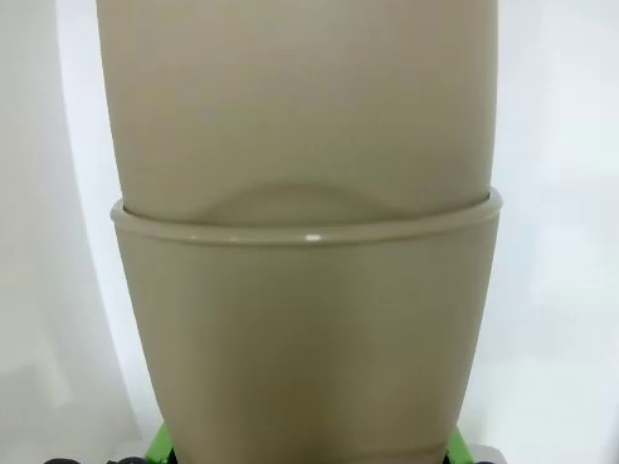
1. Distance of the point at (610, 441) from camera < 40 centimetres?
yes
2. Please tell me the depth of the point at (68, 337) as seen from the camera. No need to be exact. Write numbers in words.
twenty-six centimetres
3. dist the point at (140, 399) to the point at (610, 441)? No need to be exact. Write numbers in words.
thirty-one centimetres
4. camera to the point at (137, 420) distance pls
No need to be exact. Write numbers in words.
twenty-five centimetres
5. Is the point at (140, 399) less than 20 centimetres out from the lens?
no
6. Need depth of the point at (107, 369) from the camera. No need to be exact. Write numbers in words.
twenty-five centimetres
